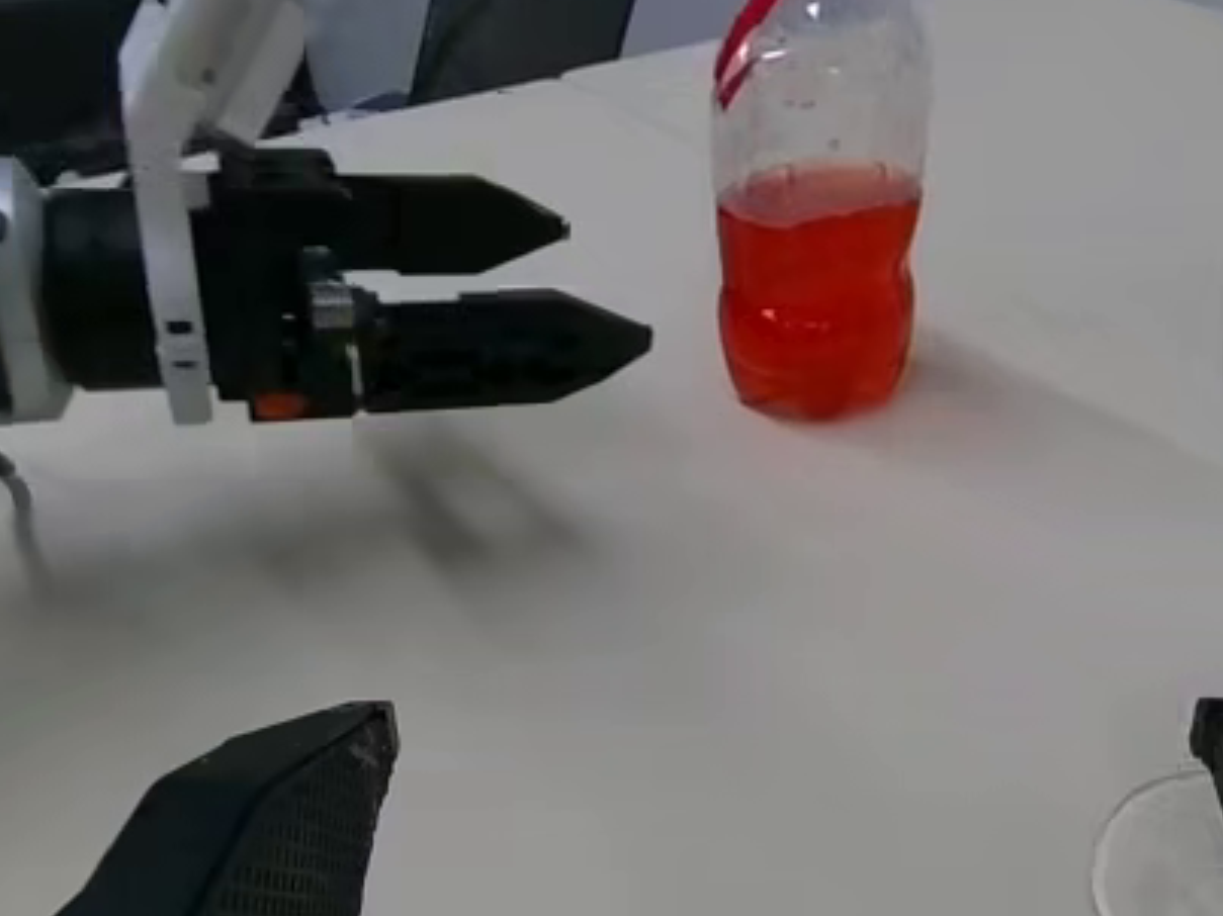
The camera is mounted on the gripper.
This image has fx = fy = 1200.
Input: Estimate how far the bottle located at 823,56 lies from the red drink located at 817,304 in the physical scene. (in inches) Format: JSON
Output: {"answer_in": 2.6}
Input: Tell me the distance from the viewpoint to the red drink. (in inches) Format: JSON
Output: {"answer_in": 13.7}
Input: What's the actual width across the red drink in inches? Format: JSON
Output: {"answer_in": 2.2}
